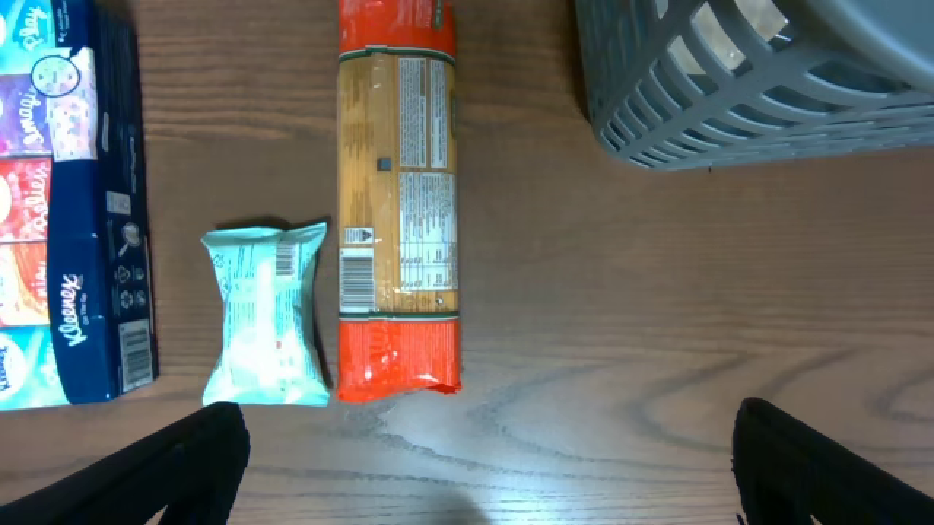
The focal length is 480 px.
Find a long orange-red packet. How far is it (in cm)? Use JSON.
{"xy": [399, 203], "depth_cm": 31.9}
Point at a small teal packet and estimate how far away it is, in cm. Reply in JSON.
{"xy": [267, 314], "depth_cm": 31.6}
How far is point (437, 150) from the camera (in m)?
0.323
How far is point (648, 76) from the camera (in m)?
0.203
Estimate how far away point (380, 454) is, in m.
0.352
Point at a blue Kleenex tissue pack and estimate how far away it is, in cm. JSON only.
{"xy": [72, 203], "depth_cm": 29.3}
